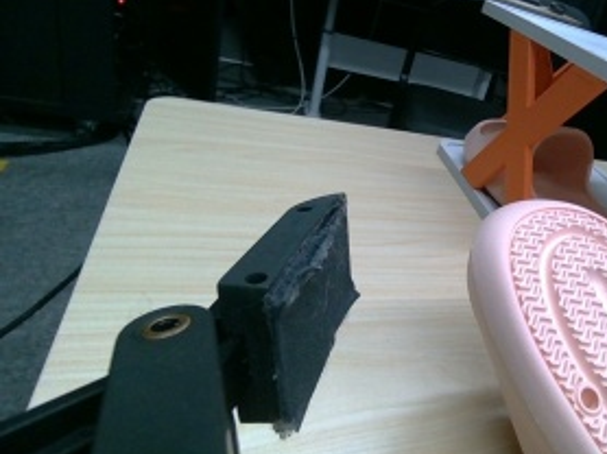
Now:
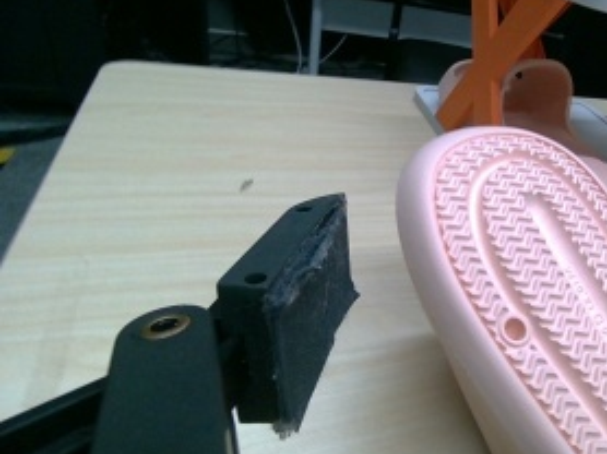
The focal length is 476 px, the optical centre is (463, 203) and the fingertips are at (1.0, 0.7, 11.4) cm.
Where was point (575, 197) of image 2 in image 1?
out of view
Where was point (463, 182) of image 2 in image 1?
[534, 255]
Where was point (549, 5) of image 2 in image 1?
[590, 86]
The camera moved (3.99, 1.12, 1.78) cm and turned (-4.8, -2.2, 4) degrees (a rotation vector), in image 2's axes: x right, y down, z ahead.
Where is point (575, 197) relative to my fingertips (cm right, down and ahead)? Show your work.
Same point in image 1: out of view, so can't triangulate
Depth: about 20.6 cm
Right of the camera = (x - centre x) * depth / focal length = (575 - 463) * 20.6 / 476 = 4.8 cm
Down from the camera = (y - centre y) * depth / focal length = (197 - 203) * 20.6 / 476 = -0.3 cm
Offset = (right, down, depth) - fingertips = (4.8, -0.3, 20.6) - (1.0, 0.7, 11.4) = (3.8, -1.0, 9.2) cm
Would closing now pinch that exact spot? no
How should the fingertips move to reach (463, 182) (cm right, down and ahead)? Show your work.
Same point in image 1: (534, 255)
Lens distortion: small
Corrected for the turn = (534, 255) rotated by (4.8, 2.2, -4) degrees = (554, 209)
Disparity in x = 554 - 463 = 91 px
Pixels from centre = 554 - 463 = 91 px
Depth = (focal length * move right - pixels from centre * move ahead) / disparity = (476 * 3.99 - 91 * 1.78) / 91 = (1899.24 - 161.98) / 91 = 1737.26 / 91 = 19.1 cm
Right of the camera = (x - centre x) * depth / focal length = (463 - 463) * 19.1 / 476 = 0.0 cm
Down from the camera = (y - centre y) * depth / focal length = (182 - 203) * 19.1 / 476 = -0.8 cm
Offset = (right, down, depth) - fingertips = (0.0, -0.8, 19.1) - (1.0, 0.7, 11.4) = (-1.0, -1.5, 7.7) cm
Would closing now pinch that exact spot? no
